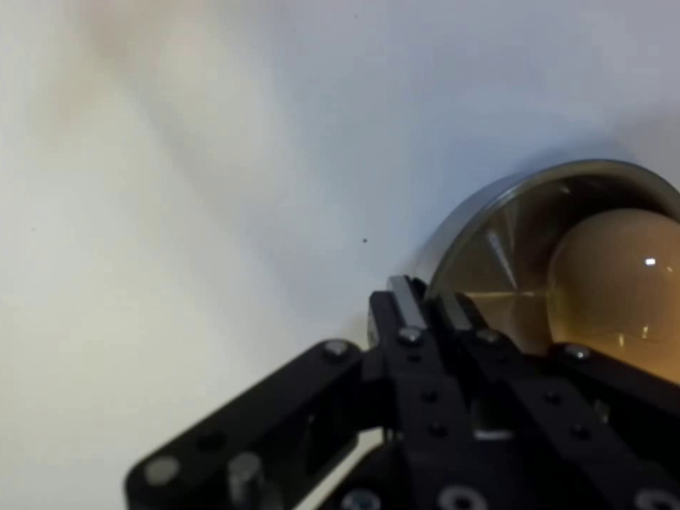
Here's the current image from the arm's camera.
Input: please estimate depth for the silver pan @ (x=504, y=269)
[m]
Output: Close to 0.177 m.
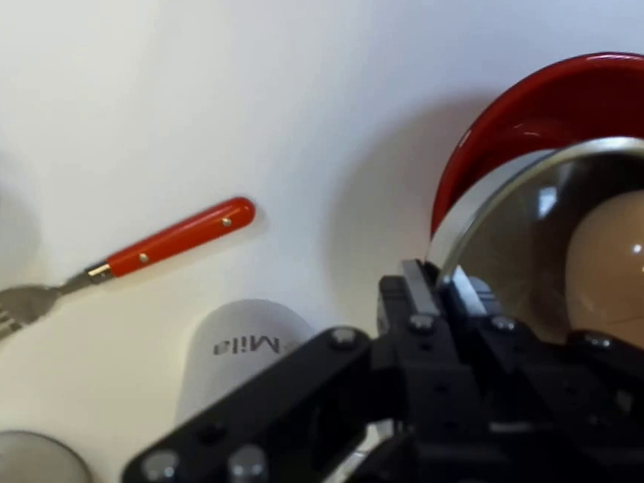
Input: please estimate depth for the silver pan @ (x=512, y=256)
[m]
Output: Close to 0.184 m.
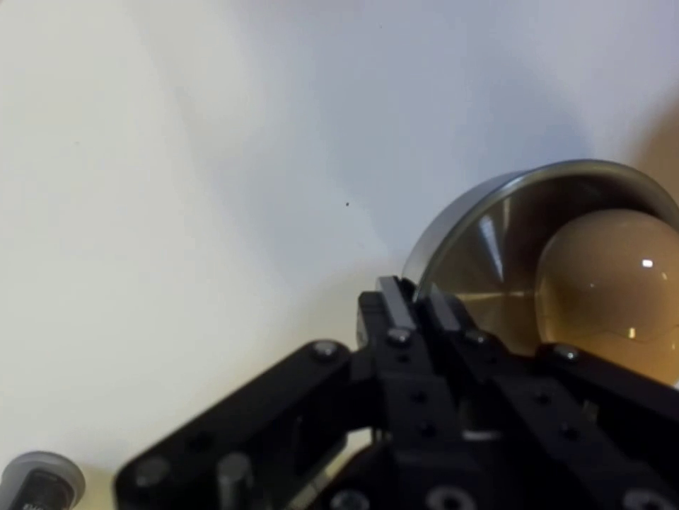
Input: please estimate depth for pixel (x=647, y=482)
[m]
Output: Close to 0.079 m.
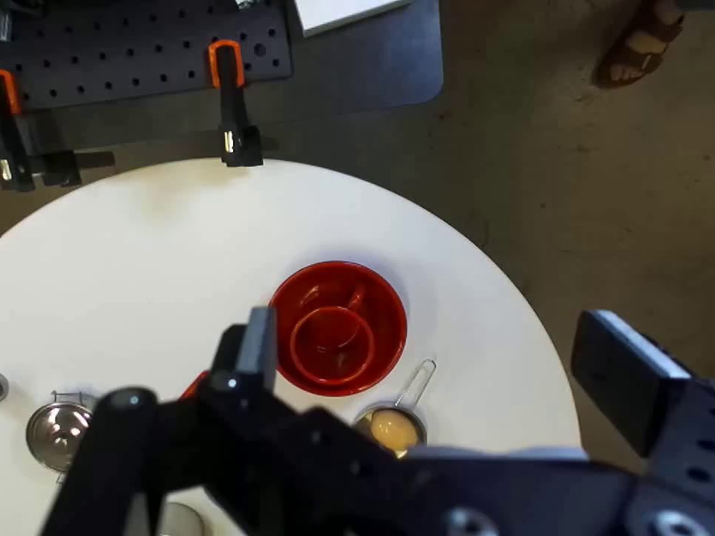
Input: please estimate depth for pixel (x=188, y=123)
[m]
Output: Close to 0.513 m.
